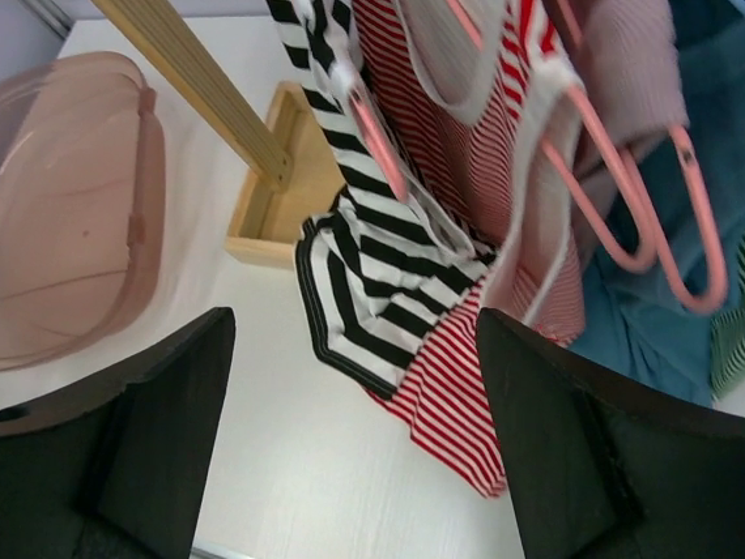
Question: Sideways distance, fingertips to the cloth at (643, 336)?
[A] 23.4 cm left
[B] 23.4 cm right
Answer: B

Question: By how much should the gripper move forward to bring its tips level with the cloth at (643, 336)?
[A] 6.1 cm
[B] 13.2 cm
Answer: B

